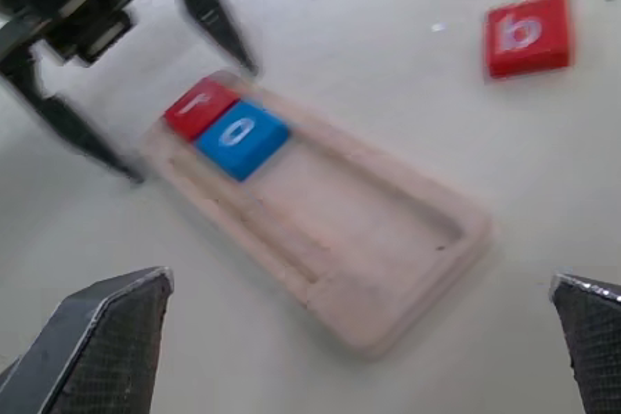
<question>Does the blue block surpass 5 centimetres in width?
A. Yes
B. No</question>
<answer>B. No</answer>
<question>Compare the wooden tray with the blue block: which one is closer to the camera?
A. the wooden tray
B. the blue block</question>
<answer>A. the wooden tray</answer>
